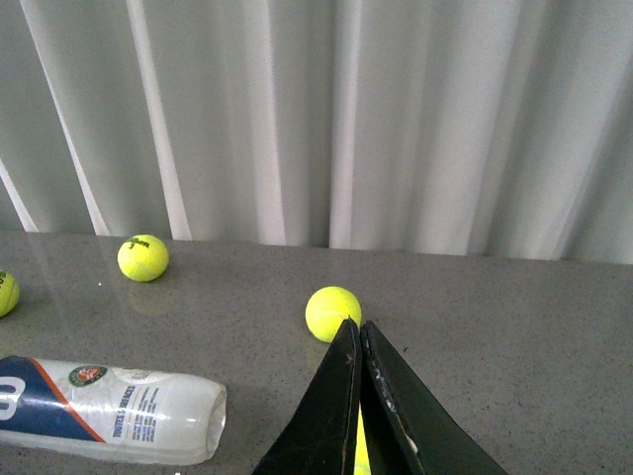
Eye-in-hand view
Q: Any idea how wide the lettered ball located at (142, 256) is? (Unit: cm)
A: About 7.0 cm, judging by the image.
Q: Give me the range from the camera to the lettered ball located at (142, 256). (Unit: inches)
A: 22.0 in from the camera.
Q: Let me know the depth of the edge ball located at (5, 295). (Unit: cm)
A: I'd estimate 50.6 cm.
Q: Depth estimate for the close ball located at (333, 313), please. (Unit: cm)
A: 45.4 cm from the camera.
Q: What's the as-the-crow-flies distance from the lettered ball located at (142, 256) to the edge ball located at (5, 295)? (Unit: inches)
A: Best guess: 6.8 in.
